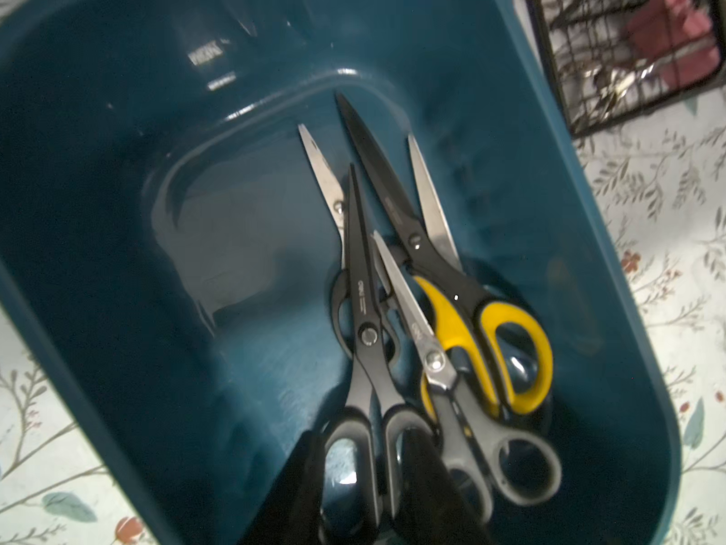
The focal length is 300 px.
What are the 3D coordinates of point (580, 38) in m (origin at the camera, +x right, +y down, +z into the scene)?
(0.122, -0.123, 0.173)

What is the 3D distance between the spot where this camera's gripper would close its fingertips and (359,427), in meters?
0.031

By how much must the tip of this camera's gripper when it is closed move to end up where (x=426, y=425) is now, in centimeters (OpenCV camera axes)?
(2.7, 0.8, 3.0)

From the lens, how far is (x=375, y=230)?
148 mm

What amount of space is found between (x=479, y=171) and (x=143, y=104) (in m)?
0.136

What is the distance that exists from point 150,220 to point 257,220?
0.044 m

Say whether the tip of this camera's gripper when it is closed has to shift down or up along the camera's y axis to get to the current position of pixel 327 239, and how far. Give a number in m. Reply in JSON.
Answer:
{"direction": "up", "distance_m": 0.065}

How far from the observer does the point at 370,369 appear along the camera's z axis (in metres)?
0.132

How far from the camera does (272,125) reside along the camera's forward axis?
14.0 cm

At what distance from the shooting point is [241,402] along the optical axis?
0.460ft

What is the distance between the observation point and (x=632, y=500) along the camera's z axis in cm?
11.6

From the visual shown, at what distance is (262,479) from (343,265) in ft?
0.315

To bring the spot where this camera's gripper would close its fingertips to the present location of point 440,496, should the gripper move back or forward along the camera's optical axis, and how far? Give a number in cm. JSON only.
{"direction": "back", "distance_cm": 2.8}

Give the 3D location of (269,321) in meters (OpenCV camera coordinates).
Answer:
(-0.044, 0.022, 0.144)

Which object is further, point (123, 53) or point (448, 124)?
point (448, 124)

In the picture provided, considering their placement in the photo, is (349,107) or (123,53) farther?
(349,107)

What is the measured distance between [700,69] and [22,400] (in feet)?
1.197

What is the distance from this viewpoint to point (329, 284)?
0.149 meters

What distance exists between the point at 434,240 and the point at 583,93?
4.90 inches

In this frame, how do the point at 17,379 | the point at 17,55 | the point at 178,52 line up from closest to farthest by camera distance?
1. the point at 17,55
2. the point at 178,52
3. the point at 17,379

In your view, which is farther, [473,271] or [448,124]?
[473,271]

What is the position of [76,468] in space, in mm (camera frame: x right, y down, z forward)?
(-127, 81, 133)

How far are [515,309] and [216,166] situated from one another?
14.5 cm

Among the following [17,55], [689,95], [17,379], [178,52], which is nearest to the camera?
[17,55]

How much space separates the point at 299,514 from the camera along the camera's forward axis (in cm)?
6.7

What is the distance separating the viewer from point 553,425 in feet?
0.486

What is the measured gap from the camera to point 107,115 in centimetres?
10.5
